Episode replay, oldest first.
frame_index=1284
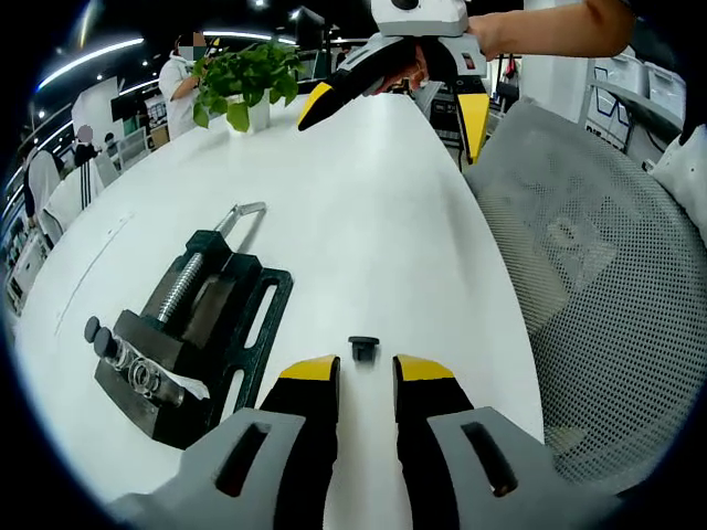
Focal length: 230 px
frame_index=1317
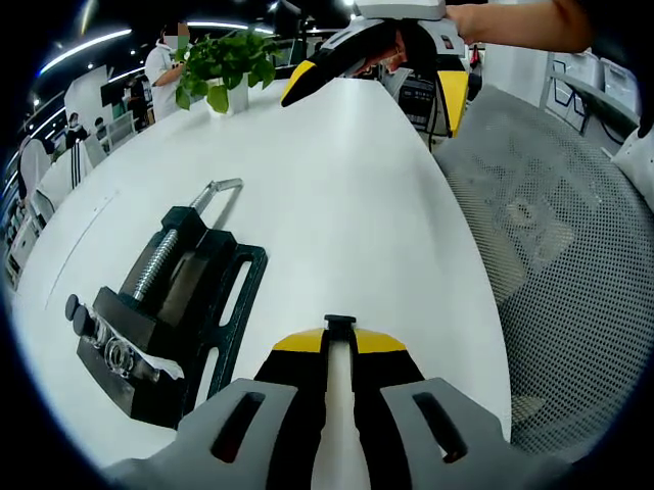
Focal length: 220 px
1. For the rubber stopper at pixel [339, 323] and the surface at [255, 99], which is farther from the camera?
The farther one is the surface at [255, 99].
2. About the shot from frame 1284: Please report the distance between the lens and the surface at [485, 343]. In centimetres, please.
About 14.2 centimetres.
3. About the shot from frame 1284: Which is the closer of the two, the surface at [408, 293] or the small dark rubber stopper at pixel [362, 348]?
The closer one is the small dark rubber stopper at pixel [362, 348].
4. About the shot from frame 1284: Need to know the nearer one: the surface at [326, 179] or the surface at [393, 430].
The surface at [393, 430] is in front.
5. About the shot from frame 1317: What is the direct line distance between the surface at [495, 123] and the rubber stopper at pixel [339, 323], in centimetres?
30.3 centimetres or so.
